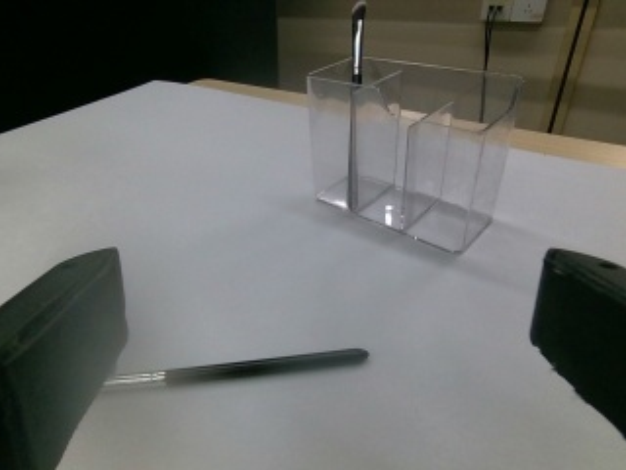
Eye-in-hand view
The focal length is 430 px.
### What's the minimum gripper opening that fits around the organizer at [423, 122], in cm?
13.1

